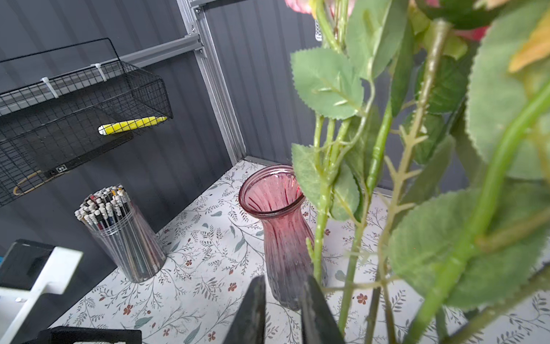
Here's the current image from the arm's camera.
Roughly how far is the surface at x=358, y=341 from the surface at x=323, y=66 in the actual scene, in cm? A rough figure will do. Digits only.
10
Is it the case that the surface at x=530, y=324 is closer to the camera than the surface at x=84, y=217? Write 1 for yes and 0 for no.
1
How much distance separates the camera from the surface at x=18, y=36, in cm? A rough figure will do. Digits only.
44
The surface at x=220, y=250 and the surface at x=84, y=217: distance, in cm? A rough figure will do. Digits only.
26
